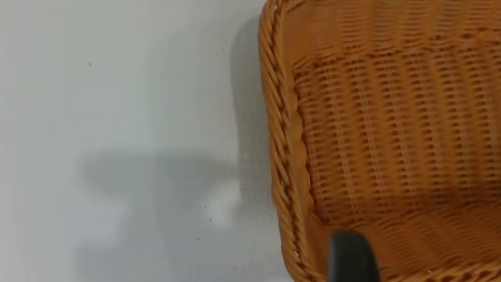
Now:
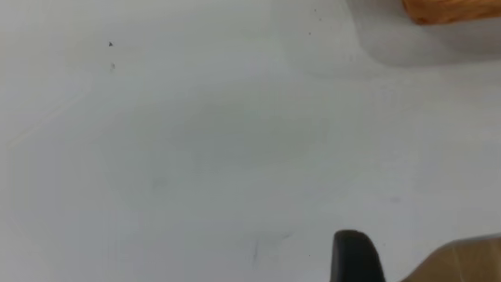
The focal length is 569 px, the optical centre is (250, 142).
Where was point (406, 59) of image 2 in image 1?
hidden
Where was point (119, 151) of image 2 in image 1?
out of view
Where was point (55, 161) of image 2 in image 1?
out of view
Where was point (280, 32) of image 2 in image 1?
[164, 237]
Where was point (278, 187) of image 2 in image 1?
out of view
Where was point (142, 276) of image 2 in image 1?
out of view
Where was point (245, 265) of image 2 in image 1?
out of view
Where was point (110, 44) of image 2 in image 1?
out of view
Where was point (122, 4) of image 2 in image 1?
out of view
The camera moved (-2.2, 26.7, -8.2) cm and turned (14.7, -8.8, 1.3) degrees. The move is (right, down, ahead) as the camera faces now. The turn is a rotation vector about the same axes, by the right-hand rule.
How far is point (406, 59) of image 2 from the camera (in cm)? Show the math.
Match in image 1: hidden, so can't triangulate
Depth by eye ≈ 46.1 cm
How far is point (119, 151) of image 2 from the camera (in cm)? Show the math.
Match in image 1: out of view, so can't triangulate
Depth by eye ≈ 44.1 cm
